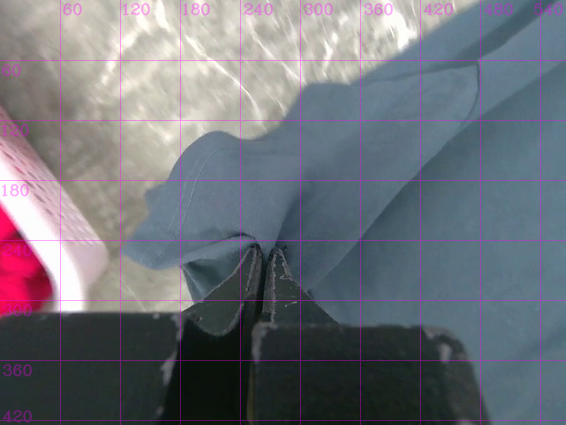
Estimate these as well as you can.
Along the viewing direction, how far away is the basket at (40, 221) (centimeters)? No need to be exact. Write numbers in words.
Seventeen centimetres

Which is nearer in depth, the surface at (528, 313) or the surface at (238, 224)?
The surface at (238, 224)

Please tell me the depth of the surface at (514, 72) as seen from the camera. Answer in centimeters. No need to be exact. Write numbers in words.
Twenty-four centimetres

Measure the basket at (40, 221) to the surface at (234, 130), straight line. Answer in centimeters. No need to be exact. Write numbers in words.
Fourteen centimetres

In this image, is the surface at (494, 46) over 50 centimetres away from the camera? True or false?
False

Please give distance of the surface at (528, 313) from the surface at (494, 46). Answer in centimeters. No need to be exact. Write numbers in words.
Twenty centimetres

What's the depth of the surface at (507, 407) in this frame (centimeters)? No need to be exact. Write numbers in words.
Twenty-six centimetres

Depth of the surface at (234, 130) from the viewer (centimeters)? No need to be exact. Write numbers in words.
Twenty-six centimetres

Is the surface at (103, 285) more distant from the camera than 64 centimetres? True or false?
False

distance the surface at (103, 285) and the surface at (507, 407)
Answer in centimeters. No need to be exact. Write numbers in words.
Thirty-three centimetres

